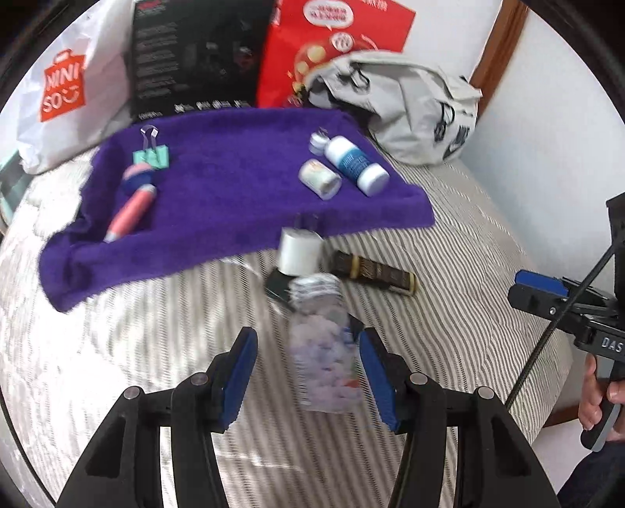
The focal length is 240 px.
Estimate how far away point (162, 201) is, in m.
0.193
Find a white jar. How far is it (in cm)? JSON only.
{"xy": [319, 179], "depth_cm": 21.7}
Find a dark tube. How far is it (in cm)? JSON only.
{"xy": [374, 269], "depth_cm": 19.7}
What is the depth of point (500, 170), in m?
0.459
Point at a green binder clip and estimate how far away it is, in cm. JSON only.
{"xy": [152, 156], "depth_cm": 20.4}
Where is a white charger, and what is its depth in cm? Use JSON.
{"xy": [299, 249], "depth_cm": 16.7}
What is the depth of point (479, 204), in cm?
35.1
